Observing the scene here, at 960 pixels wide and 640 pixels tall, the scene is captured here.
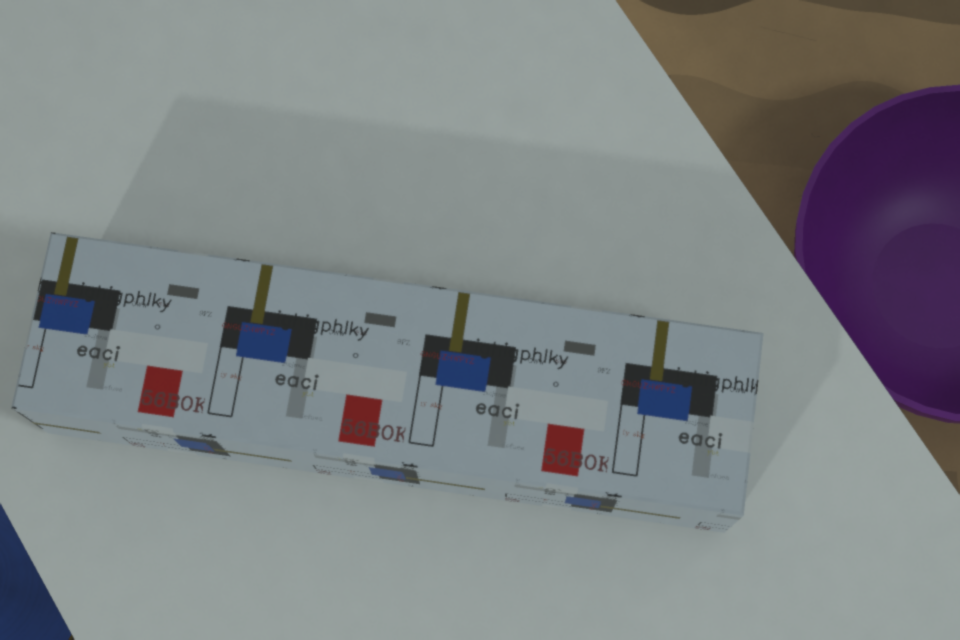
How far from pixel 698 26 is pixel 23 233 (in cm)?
42.8

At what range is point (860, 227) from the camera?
2.500ft

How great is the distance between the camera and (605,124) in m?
0.47

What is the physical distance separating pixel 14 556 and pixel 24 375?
175mm

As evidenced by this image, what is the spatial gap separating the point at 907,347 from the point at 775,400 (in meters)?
0.32

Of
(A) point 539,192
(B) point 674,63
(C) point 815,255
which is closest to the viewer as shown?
(A) point 539,192

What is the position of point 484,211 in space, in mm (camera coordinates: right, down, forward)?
(1, -31, 463)

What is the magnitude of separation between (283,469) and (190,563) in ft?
0.12

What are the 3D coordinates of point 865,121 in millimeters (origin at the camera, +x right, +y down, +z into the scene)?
(171, -88, 719)

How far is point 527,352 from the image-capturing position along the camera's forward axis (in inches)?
16.34

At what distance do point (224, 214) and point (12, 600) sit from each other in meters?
0.19

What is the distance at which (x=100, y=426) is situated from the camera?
1.381ft

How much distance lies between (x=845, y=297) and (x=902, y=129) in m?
0.08

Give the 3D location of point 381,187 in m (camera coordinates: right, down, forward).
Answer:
(-0.028, -0.038, 0.465)

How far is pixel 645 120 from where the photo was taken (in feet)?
1.54

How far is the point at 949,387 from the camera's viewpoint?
29.02 inches

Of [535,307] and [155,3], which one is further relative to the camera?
[155,3]

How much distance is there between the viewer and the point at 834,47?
0.79 m

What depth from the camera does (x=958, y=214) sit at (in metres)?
0.77

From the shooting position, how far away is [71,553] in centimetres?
44.0

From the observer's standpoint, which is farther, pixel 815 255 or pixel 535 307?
pixel 815 255

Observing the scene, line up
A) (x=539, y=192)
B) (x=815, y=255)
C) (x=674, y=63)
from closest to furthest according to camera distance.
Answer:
(x=539, y=192) < (x=815, y=255) < (x=674, y=63)

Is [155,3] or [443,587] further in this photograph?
[155,3]
